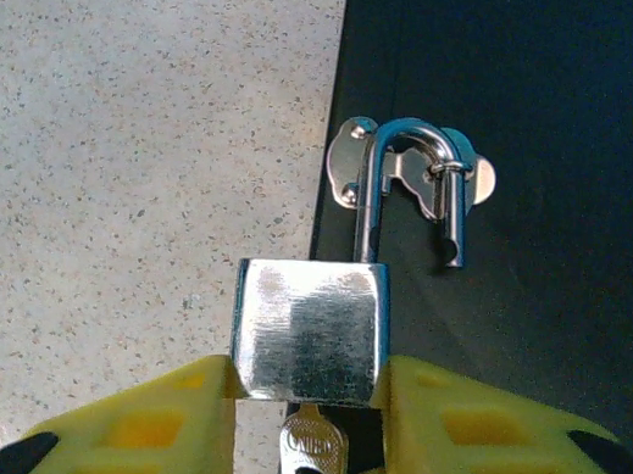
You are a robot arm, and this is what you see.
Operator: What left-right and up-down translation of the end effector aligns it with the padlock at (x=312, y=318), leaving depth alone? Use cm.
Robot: right 0.1 centimetres and up 1.2 centimetres
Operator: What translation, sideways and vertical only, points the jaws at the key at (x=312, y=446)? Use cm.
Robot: right 0.1 centimetres and down 1.2 centimetres
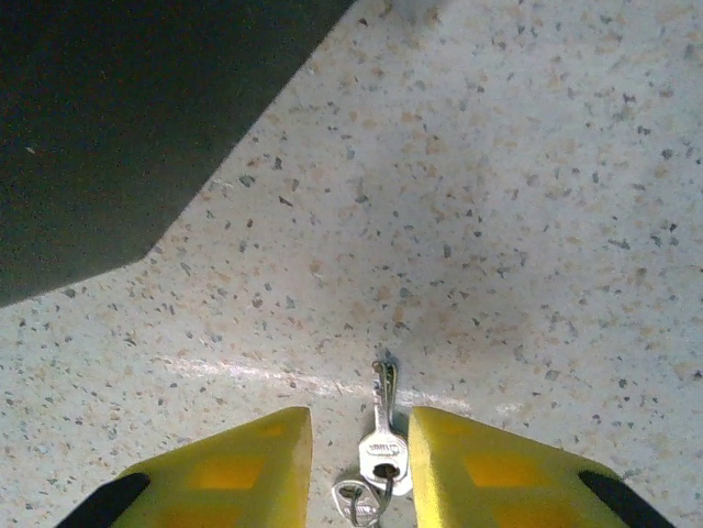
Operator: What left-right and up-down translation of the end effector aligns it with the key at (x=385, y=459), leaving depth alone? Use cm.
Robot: right 0.8 centimetres and down 3.6 centimetres
